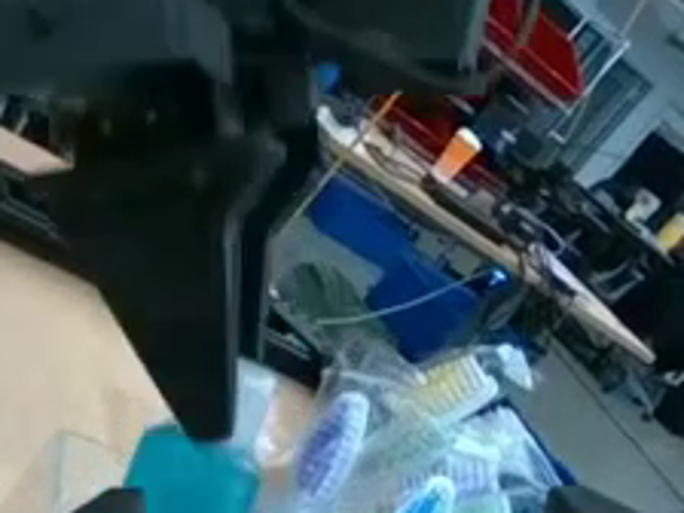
How do the surface at (596, 135) and the surface at (520, 282) compare, which is closer to the camera?
1. the surface at (596, 135) 2. the surface at (520, 282)
2

Depth to the surface at (404, 148), please.
1. 1.5 m 2. 0.7 m 3. 0.4 m 4. 2.9 m
4

Of the two, the surface at (639, 395) and the surface at (523, 493), which is closest to the camera?
1. the surface at (639, 395) 2. the surface at (523, 493)
2

